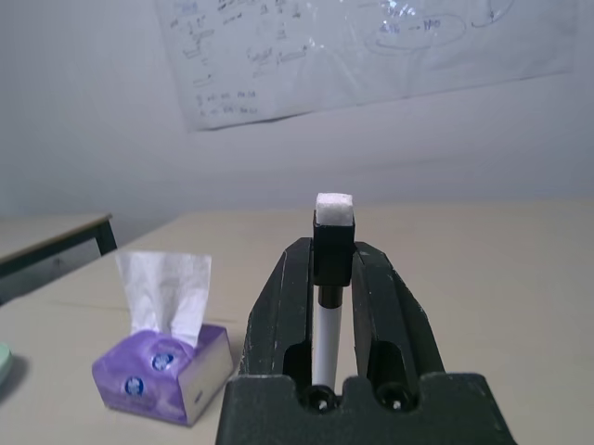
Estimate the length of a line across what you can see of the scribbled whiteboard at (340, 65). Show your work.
Actual size ≈ 148.1 cm
Edge pixels: (171, 65), (573, 65)
Size in the image = 573 − 171 = 402 px
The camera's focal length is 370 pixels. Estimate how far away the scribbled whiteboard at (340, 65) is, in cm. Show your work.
Distance = focal length × actual size ÷ size in the image = 370 × 148.1 ÷ 402 = 136.3 cm
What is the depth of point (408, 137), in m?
1.38
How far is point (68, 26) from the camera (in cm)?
164.2
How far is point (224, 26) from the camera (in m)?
1.44
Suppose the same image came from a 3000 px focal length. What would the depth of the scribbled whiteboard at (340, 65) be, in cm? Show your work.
Distance = focal length × actual size ÷ size in the image = 3000 × 148.1 ÷ 402 = 1105.2 cm
